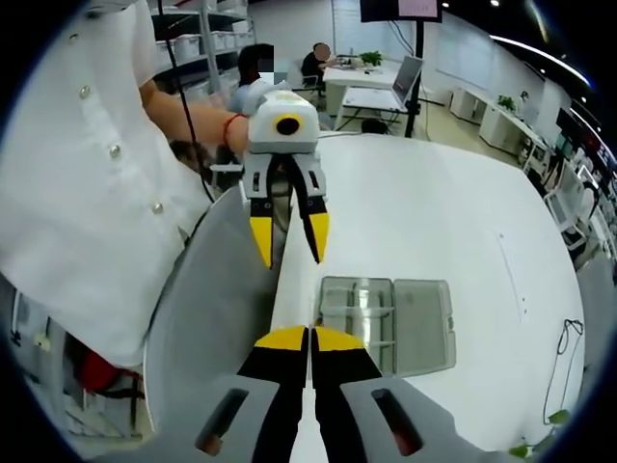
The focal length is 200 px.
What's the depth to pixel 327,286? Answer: Roughly 33.3 cm from the viewpoint.
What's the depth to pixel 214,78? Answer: Roughly 138.6 cm from the viewpoint.
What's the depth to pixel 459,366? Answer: Roughly 23.1 cm from the viewpoint.
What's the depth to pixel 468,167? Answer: Roughly 57.1 cm from the viewpoint.
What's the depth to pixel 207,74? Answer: Roughly 147.2 cm from the viewpoint.
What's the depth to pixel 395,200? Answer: Roughly 47.4 cm from the viewpoint.
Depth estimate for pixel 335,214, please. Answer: It's about 45.7 cm away.
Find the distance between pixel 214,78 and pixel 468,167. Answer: Somewhere around 214.7 cm.
